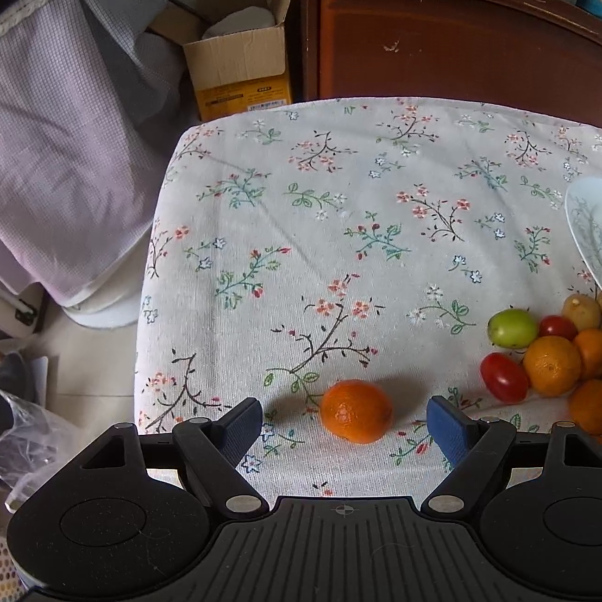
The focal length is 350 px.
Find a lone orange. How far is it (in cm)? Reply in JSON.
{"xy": [355, 410], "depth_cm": 14.5}
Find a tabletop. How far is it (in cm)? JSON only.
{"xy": [345, 231], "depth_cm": 22.6}
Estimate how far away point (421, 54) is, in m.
0.250
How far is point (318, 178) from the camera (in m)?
0.249
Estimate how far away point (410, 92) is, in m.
0.290
